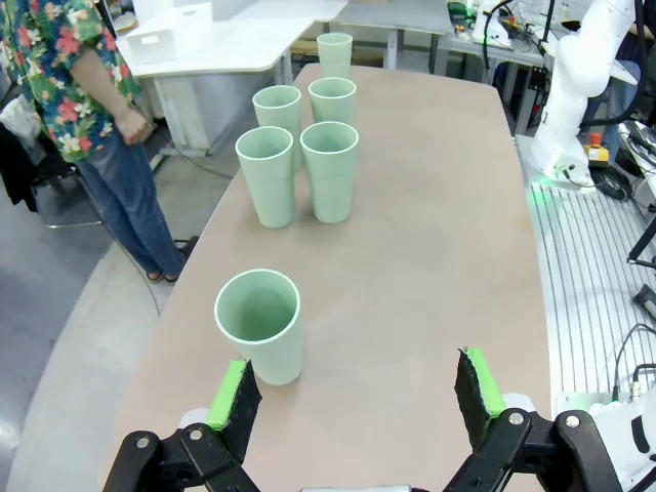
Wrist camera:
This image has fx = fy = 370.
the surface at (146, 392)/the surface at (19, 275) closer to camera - The surface at (146, 392)
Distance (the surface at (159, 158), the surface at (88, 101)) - 1.51 metres
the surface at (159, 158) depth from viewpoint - 2.25 metres
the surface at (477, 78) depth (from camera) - 2.38 metres
